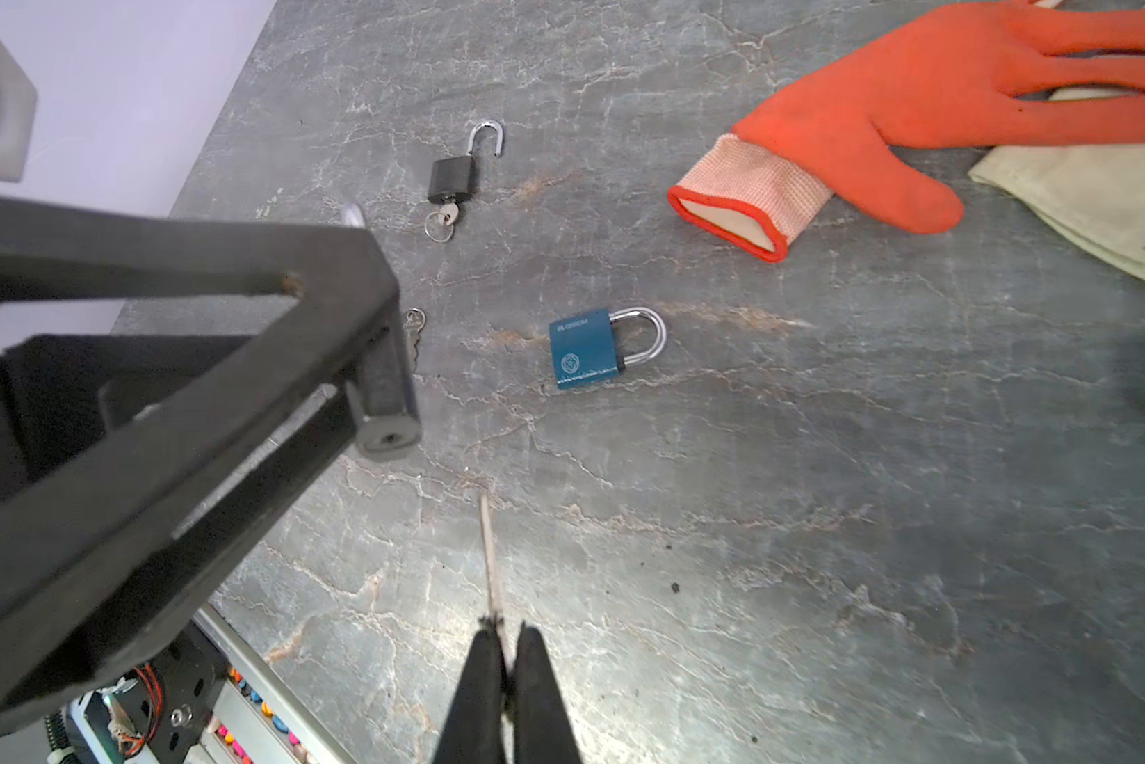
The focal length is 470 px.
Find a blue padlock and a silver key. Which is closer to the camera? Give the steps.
Blue padlock: pixel (586, 359), depth ≈ 25.4 cm
Silver key: pixel (419, 321), depth ≈ 32.6 cm
Depths: 25.4 < 32.6
Closer to the camera: blue padlock
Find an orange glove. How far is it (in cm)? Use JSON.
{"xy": [929, 89], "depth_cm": 20.6}
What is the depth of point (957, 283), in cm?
20.8
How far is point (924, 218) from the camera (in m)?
0.201
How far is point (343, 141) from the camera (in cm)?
41.3
